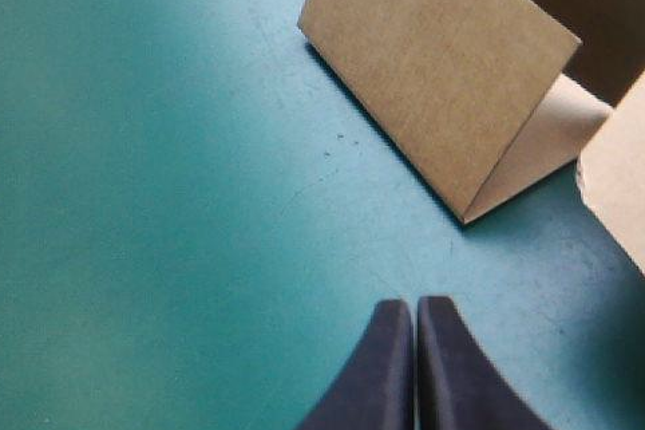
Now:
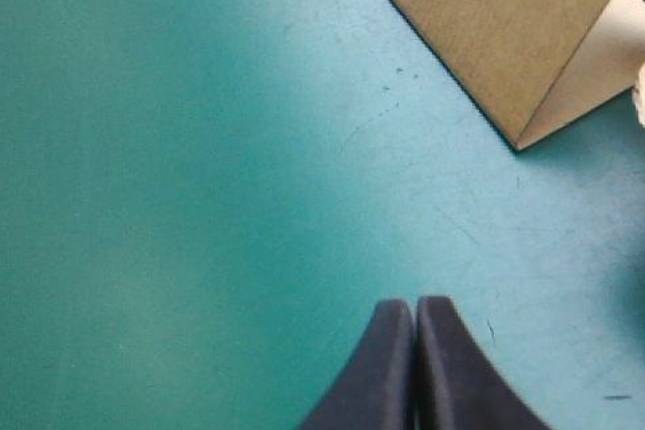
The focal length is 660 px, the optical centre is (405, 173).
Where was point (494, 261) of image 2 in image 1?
hidden
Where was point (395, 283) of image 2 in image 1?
[330, 350]
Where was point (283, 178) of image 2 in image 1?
[220, 243]
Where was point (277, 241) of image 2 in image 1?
[212, 307]
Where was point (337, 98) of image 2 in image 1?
[279, 163]
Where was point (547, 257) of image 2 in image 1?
[479, 323]
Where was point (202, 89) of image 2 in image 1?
[143, 151]
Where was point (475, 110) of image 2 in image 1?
[413, 177]
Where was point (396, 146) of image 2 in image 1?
[335, 211]
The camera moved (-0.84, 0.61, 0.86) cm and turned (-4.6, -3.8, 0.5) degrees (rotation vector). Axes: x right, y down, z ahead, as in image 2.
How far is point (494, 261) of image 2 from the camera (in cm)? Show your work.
Match in image 1: hidden, so can't triangulate
Depth by eye ≈ 28.0 cm
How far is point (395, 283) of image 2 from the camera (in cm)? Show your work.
Match in image 1: (330, 350)
Lens distortion: small
Corrected for the turn = (330, 350) rotated by (4.6, 3.8, -0.5) degrees = (376, 294)
Shift in x = 376 − 395 = -19 px
Pixels from centre = 376 − 405 = -29 px
Depth = (focal length × move right − pixels from centre × move ahead) / shift = (660 × (-0.84) − (-29) × 0.86) / (-19) = (-554.4 − (-24.94)) / (-19) = -529.46 / (-19) = 27.9 cm
